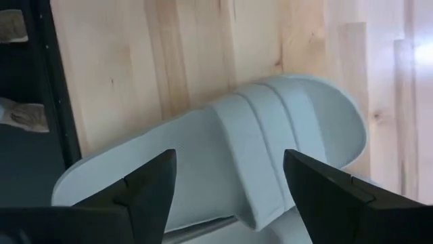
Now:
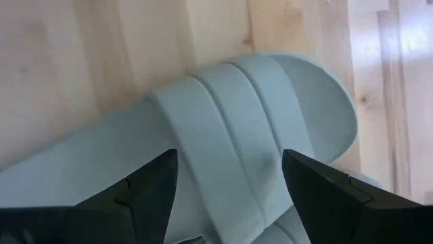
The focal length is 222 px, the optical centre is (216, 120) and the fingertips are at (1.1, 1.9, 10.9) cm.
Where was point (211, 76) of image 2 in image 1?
[251, 94]
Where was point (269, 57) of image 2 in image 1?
[294, 79]
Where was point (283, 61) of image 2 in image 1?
[305, 83]
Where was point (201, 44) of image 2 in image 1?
[241, 66]
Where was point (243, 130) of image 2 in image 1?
[274, 139]
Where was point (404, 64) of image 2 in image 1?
[417, 87]
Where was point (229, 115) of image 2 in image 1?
[263, 125]
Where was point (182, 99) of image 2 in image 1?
[231, 111]
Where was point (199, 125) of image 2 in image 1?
[243, 131]
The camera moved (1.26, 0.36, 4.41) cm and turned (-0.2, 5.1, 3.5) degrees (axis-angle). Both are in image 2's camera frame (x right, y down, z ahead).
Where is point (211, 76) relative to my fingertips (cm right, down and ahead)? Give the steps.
Match in image 1: (251, 94)
Lens distortion: small, but the point shifts too little to triangulate reliably
Depth by eye: about 11.4 cm
Right of the camera = (x - centre x) * depth / focal length = (211 - 216) * 11.4 / 222 = -0.3 cm
Down from the camera = (y - centre y) * depth / focal length = (76 - 120) * 11.4 / 222 = -2.3 cm
From the fingertips = (right, down, depth) - fingertips = (-0.3, -2.3, 11.4) - (1.1, 1.9, 10.9) = (-1.4, -4.2, 0.5) cm
Between the fingers? no
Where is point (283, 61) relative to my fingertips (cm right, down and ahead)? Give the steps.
Match in image 1: (305, 83)
Lens distortion: small
Corrected for the turn = (305, 83) rotated by (0.2, -5.1, -3.5) degrees = (281, 79)
Shift in y = 79 - 61 = 18 px
Pixels from centre = 79 - 120 = -41 px
Depth = (focal length * move down - pixels from centre * move ahead) / shift = (222 * 0.36 - (-41) * 4.41) / 18 = (79.92 - (-180.81)) / 18 = 260.73 / 18 = 14.5 cm
Right of the camera = (x - centre x) * depth / focal length = (283 - 216) * 14.5 / 222 = 4.4 cm
Down from the camera = (y - centre y) * depth / focal length = (61 - 120) * 14.5 / 222 = -3.9 cm
From the fingertips = (right, down, depth) - fingertips = (4.4, -3.9, 14.5) - (1.1, 1.9, 10.9) = (3.3, -5.8, 3.6) cm
Between the fingers? no
